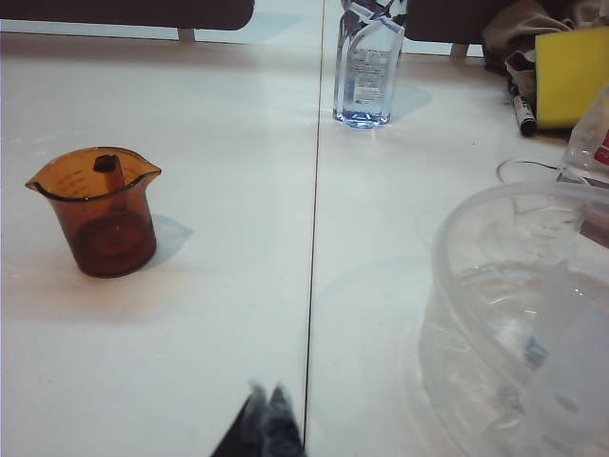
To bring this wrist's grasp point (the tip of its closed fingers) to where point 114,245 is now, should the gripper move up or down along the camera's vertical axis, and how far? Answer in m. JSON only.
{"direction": "up", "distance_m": 0.026}

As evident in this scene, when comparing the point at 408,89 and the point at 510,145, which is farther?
the point at 408,89

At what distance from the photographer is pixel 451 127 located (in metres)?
0.449

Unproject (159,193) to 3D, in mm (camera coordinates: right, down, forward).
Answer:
(-118, -26, 341)

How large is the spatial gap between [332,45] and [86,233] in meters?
0.505

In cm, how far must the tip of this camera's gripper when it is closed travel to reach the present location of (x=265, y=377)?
13.2

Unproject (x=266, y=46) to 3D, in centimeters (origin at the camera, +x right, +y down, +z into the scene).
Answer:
(-6.2, -26.1, 62.8)

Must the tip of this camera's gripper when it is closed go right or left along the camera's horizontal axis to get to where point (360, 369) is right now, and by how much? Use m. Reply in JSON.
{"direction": "right", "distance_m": 0.035}

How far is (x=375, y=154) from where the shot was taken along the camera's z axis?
399 mm

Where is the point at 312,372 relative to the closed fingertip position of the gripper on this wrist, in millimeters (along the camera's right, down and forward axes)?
(10, 38, 128)

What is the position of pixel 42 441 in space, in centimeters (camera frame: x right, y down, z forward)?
(-11.9, 9.5, 19.3)

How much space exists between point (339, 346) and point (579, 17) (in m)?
0.480

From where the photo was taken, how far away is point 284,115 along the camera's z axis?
456 mm

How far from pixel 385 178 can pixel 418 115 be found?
13.5 centimetres

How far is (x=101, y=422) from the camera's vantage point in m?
0.200

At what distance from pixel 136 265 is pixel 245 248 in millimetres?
69

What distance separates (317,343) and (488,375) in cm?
8.7

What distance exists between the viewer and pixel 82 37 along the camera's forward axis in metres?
0.630

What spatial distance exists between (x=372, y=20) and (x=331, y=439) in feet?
1.083

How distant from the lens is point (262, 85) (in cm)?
51.6

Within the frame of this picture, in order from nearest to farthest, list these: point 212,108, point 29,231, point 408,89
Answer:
1. point 29,231
2. point 212,108
3. point 408,89

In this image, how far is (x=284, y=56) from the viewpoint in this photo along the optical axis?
0.597 m

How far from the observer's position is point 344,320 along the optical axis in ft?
0.823

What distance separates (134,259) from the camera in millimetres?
271

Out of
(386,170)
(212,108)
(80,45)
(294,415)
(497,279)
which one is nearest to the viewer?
(294,415)

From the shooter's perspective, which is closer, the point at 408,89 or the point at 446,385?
the point at 446,385
